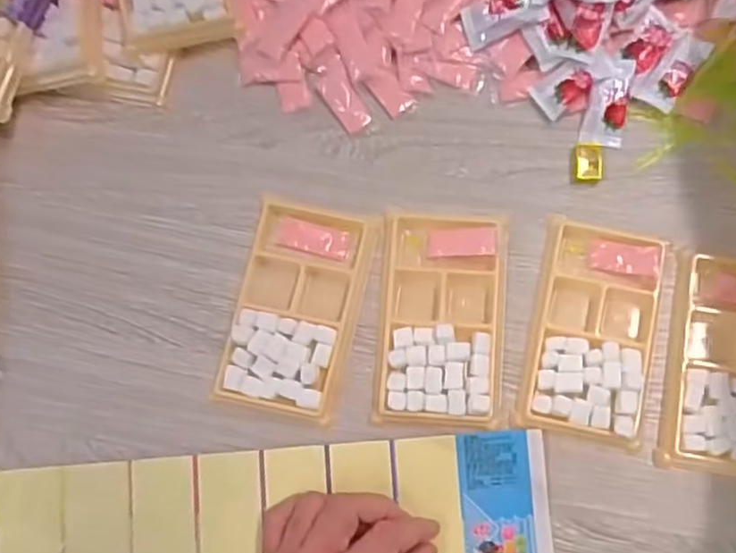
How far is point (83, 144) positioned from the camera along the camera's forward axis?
0.486 metres

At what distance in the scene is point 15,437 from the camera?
1.447 ft

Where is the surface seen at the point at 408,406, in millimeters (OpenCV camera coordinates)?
(25, 78, 400)

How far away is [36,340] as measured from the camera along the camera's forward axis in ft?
1.483

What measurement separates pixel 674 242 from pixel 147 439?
0.356 m

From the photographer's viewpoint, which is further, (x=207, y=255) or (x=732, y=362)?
(x=207, y=255)

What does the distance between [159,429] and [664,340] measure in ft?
1.054

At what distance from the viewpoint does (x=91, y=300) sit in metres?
0.456

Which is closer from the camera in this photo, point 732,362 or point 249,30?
point 732,362

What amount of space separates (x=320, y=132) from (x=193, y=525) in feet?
0.868

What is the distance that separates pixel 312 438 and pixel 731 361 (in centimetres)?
26.3

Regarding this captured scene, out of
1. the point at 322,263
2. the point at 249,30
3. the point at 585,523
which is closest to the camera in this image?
the point at 585,523

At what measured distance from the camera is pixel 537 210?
435 mm

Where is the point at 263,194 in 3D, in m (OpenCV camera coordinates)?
(-0.067, -0.053, 0.456)

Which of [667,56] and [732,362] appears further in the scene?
[667,56]

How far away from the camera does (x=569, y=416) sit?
390 mm

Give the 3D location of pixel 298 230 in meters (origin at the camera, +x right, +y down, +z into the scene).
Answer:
(-0.044, -0.029, 0.444)

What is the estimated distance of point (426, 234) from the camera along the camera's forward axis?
1.425ft

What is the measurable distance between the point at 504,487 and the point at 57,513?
0.269 m

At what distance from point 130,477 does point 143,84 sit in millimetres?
260

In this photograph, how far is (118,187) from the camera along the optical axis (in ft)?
1.559

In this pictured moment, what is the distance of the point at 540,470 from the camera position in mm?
391

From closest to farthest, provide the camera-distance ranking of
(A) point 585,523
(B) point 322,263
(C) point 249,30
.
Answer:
(A) point 585,523, (B) point 322,263, (C) point 249,30
